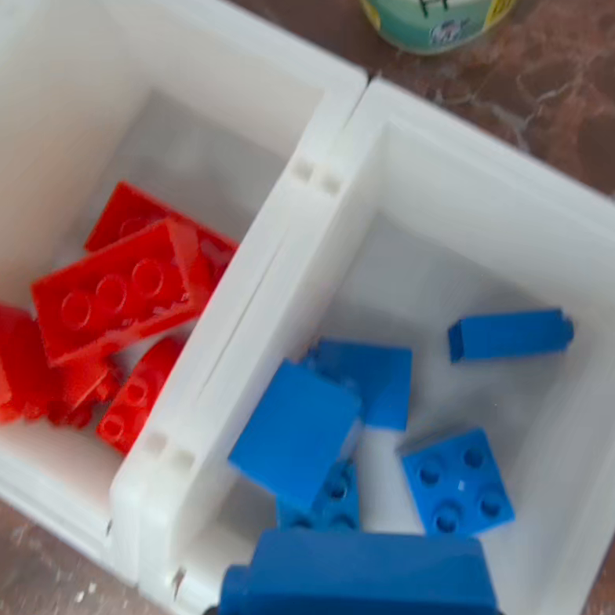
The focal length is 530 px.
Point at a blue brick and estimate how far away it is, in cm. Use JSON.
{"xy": [456, 487], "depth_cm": 18.5}
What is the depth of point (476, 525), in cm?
18.3
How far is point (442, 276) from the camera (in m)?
0.233
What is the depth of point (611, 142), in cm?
24.3
